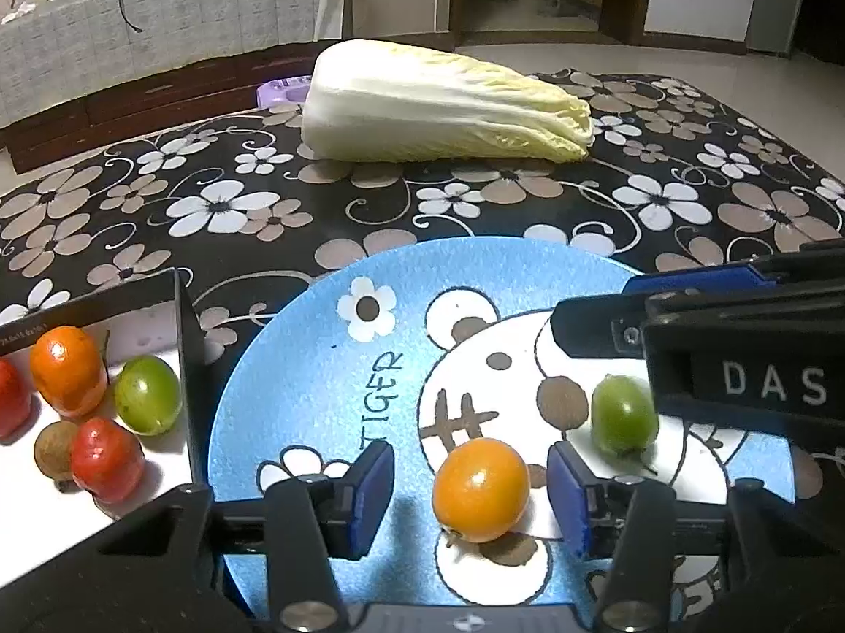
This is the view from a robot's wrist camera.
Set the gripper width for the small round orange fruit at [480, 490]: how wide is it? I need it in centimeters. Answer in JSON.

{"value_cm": 3.1}

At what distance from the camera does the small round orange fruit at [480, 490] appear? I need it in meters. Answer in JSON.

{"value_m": 0.165}

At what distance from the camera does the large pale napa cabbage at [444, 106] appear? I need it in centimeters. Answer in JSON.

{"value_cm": 33.3}

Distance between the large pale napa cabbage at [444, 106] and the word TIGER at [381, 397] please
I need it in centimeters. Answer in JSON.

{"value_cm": 20.6}

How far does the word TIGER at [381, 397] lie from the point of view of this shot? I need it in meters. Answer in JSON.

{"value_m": 0.220}

